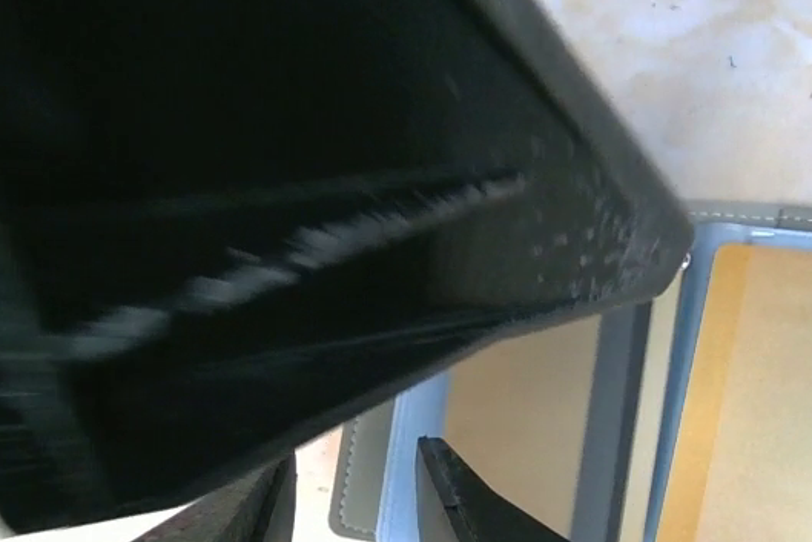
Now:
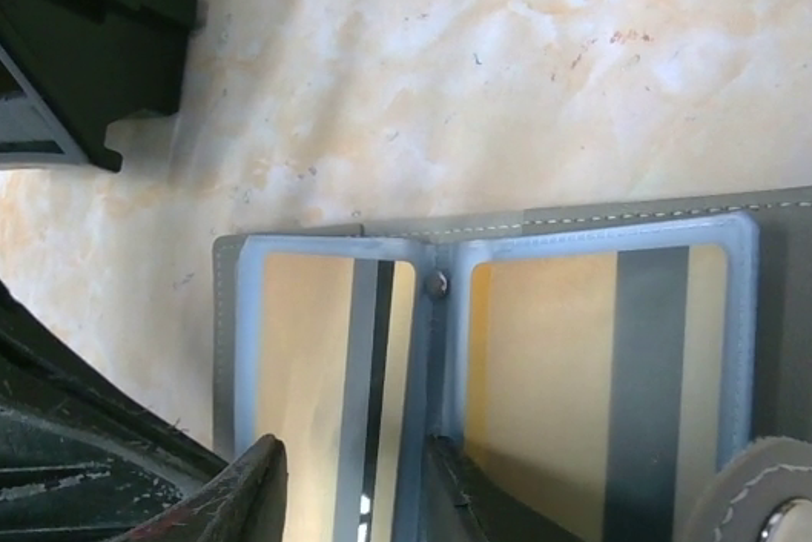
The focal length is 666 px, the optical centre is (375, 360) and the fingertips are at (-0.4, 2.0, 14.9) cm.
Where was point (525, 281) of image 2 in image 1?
[783, 269]
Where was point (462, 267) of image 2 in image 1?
[709, 245]
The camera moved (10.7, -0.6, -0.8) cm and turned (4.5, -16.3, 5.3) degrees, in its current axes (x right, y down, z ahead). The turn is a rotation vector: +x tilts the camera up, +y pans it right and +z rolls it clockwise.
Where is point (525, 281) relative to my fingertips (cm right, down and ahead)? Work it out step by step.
In image 1: (783, 269)
Lens distortion: small
Without the rotation = (783, 269) rotated by (-4.5, 16.3, -5.3) degrees = (1089, 248)
Shift in x = 1089 − 525 = 564 px
Pixels from centre = 1089 − 375 = 714 px
Depth = (focal length × move right − pixels from centre × move ahead) ÷ shift = (666 × 10.7 − 714 × (-0.8)) ÷ 564 = (7126.2 − (-571.2)) ÷ 564 = 7697.4 ÷ 564 = 13.6 cm
Right of the camera = (x − centre x) × depth ÷ focal length = (525 − 375) × 13.6 ÷ 666 = 3.1 cm
Down from the camera = (y − centre y) × depth ÷ focal length = (281 − 360) × 13.6 ÷ 666 = -1.6 cm
Offset = (right, down, depth) − fingertips = (3.1, -1.6, 13.6) − (-0.4, 2.0, 14.9) = (3.5, -3.6, -1.3) cm
If I closed now, would that point be between the fingertips? no
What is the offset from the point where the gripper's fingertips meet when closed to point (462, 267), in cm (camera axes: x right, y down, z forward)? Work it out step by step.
In image 1: (709, 245)
Lens distortion: small
Without the rotation = (709, 245) rotated by (-4.5, 16.3, -5.3) degrees = (973, 233)
Shift in x = 973 − 462 = 511 px
Pixels from centre = 973 − 375 = 598 px
Depth = (focal length × move right − pixels from centre × move ahead) ÷ shift = (666 × 10.7 − 598 × (-0.8)) ÷ 511 = (7126.2 − (-478.4)) ÷ 511 = 7604.6 ÷ 511 = 14.9 cm
Right of the camera = (x − centre x) × depth ÷ focal length = (462 − 375) × 14.9 ÷ 666 = 1.9 cm
Down from the camera = (y − centre y) × depth ÷ focal length = (267 − 360) × 14.9 ÷ 666 = -2.1 cm
Offset = (right, down, depth) − fingertips = (1.9, -2.1, 14.9) − (-0.4, 2.0, 14.9) = (2.3, -4.1, 0.0) cm
If I closed now, would that point be between the fingertips? no
